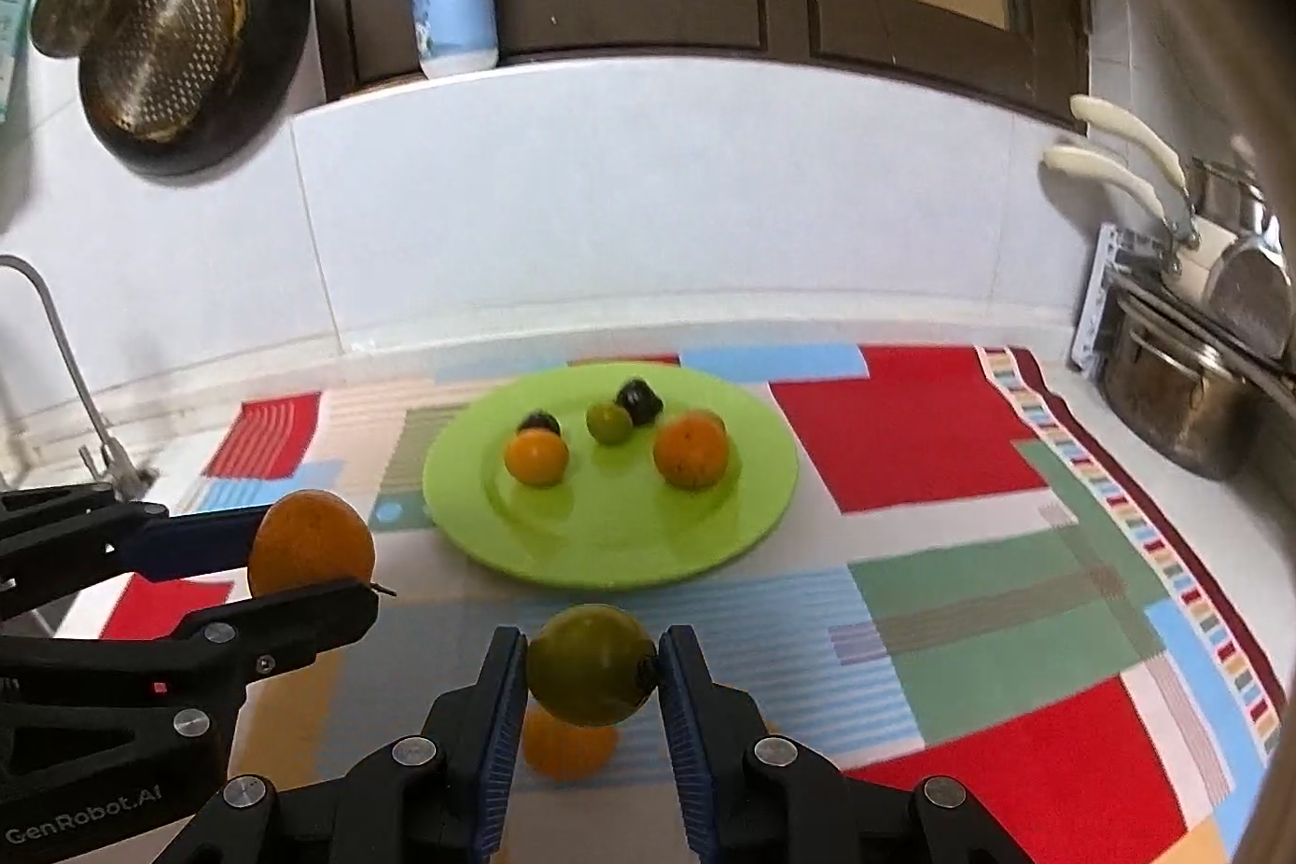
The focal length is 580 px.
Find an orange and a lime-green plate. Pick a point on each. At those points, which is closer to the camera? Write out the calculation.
Orange: pixel (312, 536), depth ~ 13.8 cm
Lime-green plate: pixel (612, 526), depth ~ 30.6 cm
Comparison: 13.8 < 30.6
Answer: orange
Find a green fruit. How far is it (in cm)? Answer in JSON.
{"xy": [592, 665], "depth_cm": 10.9}
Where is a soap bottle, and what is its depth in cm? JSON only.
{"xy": [446, 38], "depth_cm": 30.1}
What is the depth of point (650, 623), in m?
0.26
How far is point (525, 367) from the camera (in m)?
0.44
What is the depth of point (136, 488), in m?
0.40
